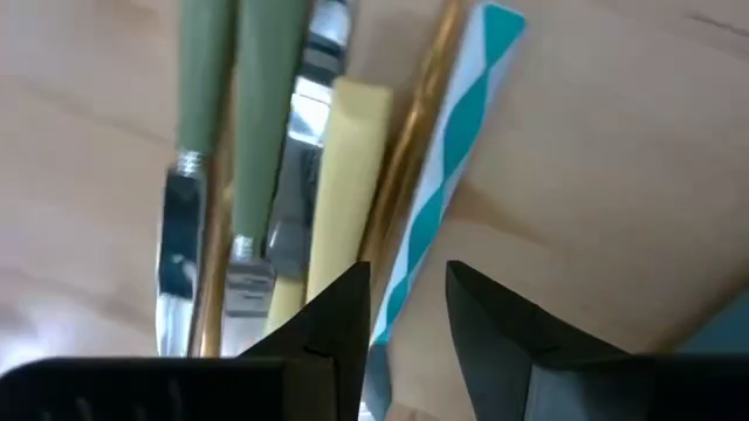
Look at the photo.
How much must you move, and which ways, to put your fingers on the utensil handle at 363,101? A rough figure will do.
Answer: 1 inch to the left, 2 inches up and 1 inch forward to get there.
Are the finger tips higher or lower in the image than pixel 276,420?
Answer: The finger tips are higher in the image.
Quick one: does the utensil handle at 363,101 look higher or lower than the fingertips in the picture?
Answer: In the picture, the utensil handle at 363,101 appears higher than the fingertips.
